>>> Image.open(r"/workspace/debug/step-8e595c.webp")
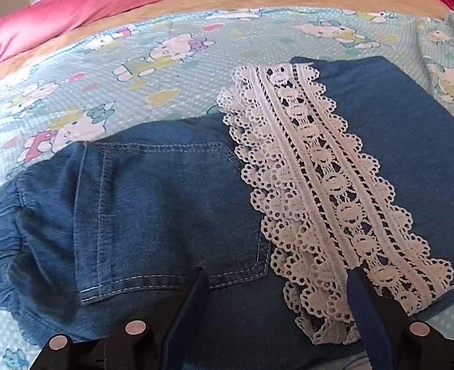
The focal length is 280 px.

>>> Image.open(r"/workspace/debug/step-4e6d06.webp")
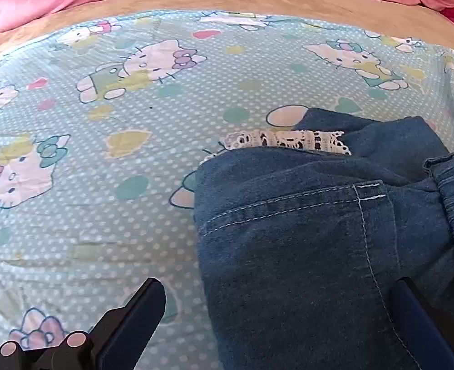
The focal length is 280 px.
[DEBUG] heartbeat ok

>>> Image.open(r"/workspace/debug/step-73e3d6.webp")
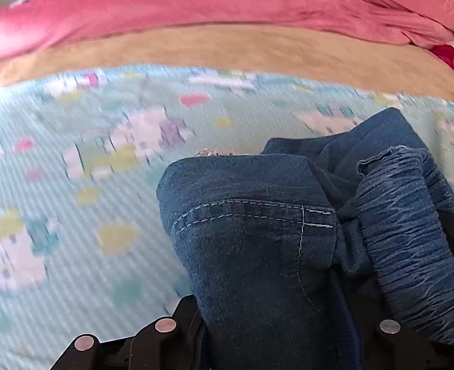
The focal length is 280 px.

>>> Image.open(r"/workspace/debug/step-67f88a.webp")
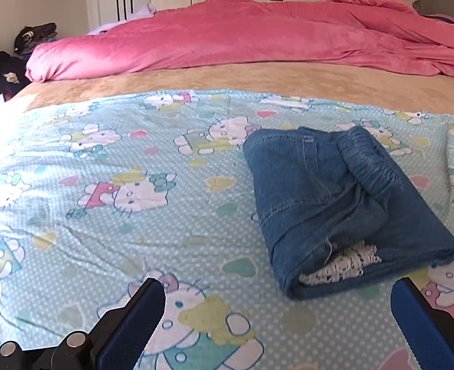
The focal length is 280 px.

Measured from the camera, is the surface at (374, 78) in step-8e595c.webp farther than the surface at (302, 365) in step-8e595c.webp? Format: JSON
{"estimate": true}
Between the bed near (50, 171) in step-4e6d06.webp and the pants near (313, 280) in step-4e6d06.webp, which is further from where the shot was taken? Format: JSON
{"estimate": "bed"}
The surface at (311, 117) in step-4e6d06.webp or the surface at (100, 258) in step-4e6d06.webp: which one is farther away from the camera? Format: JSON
{"estimate": "surface at (311, 117) in step-4e6d06.webp"}
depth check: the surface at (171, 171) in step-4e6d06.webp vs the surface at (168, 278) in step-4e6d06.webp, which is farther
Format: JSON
{"estimate": "surface at (171, 171) in step-4e6d06.webp"}
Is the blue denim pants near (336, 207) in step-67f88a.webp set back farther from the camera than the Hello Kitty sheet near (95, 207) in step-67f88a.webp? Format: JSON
{"estimate": false}
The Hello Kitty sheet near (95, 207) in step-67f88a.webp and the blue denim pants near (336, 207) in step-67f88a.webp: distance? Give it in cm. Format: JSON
{"estimate_cm": 26.5}
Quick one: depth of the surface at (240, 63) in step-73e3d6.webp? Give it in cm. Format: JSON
{"estimate_cm": 40.1}
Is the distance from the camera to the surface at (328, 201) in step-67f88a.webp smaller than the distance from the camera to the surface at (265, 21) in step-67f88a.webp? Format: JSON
{"estimate": true}
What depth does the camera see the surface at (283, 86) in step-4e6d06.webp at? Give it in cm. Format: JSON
{"estimate_cm": 23.6}
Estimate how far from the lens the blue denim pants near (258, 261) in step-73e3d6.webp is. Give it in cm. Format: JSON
{"estimate_cm": 9.7}
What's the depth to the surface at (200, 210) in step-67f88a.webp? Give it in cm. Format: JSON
{"estimate_cm": 29.5}
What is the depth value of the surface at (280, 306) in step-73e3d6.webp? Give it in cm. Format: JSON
{"estimate_cm": 8.9}
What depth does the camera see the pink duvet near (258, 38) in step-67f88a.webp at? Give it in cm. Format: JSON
{"estimate_cm": 71.8}
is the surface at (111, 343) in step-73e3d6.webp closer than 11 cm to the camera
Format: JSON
{"estimate": true}
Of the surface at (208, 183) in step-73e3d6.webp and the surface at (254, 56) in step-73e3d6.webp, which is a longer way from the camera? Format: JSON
{"estimate": "surface at (254, 56) in step-73e3d6.webp"}
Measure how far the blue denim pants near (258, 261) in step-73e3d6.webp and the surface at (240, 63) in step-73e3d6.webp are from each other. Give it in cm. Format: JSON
{"estimate_cm": 37.1}
